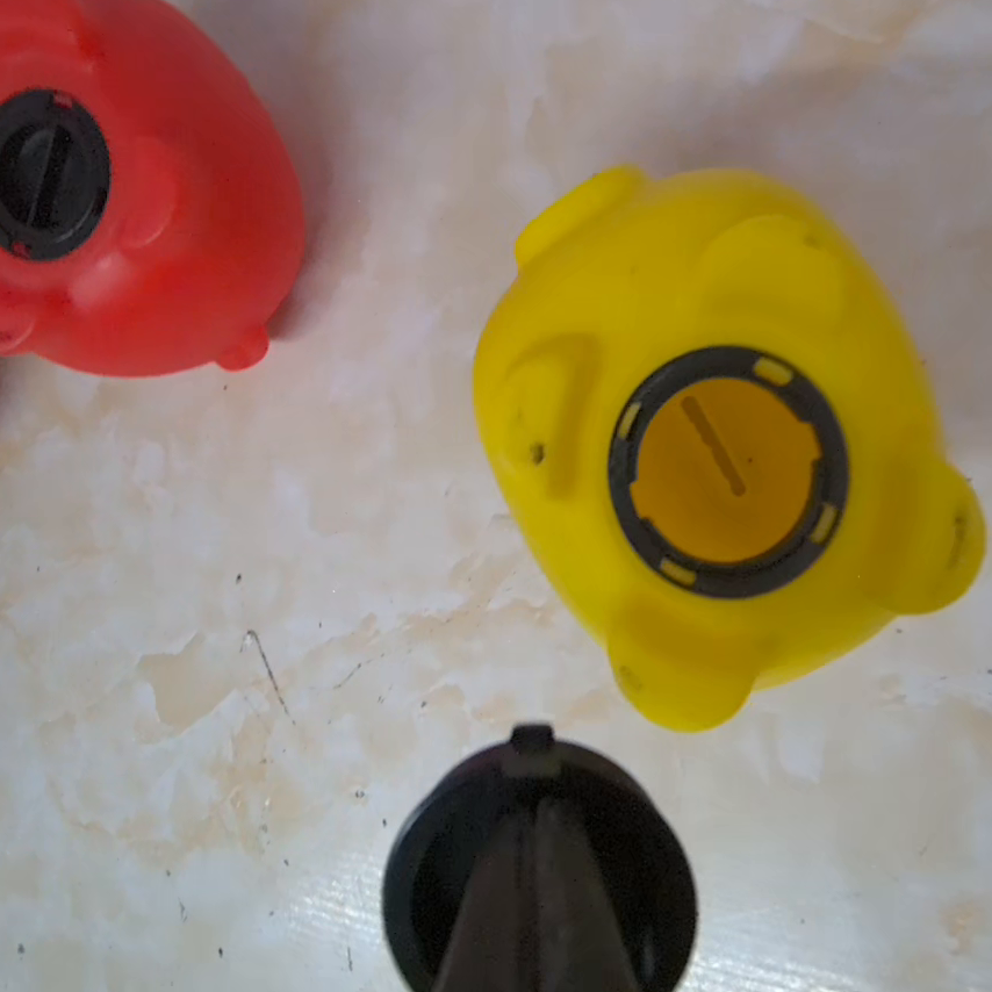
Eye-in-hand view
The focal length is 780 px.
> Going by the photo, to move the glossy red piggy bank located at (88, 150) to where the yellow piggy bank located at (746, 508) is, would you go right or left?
right
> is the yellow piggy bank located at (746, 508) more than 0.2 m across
No
